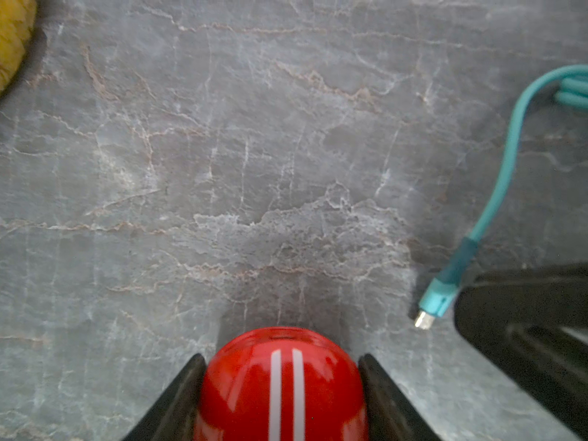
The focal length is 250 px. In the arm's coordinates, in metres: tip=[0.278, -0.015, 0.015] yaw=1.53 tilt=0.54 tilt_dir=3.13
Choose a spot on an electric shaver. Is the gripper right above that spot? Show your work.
Electric shaver: at (282, 385)
Going straight down, the gripper lands at: (282, 362)
Offset right in the image ≈ 0.000 m
Offset up in the image ≈ 0.005 m (measured parallel to the ground, though from here the point appears below the landing spot)
Image right, in the arm's axes = (cos(yaw), sin(yaw)) = (cos(1.53), sin(1.53)) = (0.041, 0.999)
Image up, in the arm's axes = (-sin(yaw), cos(yaw)) = (-0.999, 0.041)
Move = offset right · image right + offset up · image up = 0.000 · (0.041, 0.999) + 0.005 · (-0.999, 0.041) = (-0.005, 0.000) m
Goal = tip + move = (0.278, -0.015) + (-0.005, 0.000) = (0.273, -0.015) m
Length of the move = √((-0.005)² + 0.000²) = 0.005 m
Lined up (within 0.02 m)? 0.005 < 0.02, so yes
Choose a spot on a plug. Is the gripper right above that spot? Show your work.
Plug: at (440, 298)
Going straight down, the gripper lands at: (282, 362)
Offset right in the image ≈ 0.063 m
Offset up in the image ≈ 0.022 m
Image right, in the arm's axes = (cos(yaw), sin(yaw)) = (cos(1.53), sin(1.53)) = (0.041, 0.999)
Image up, in the arm's axes = (-sin(yaw), cos(yaw)) = (-0.999, 0.041)
Move = offset right · image right + offset up · image up = 0.063 · (0.041, 0.999) + 0.022 · (-0.999, 0.041) = (-0.019, 0.064) m
Goal = tip + move = (0.278, -0.015) + (-0.019, 0.064) = (0.259, 0.049) m
Length of the move = √((-0.019)² + 0.064²) = 0.067 m
Lined up (within 0.02 m)? 0.067 ≥ 0.02, so no
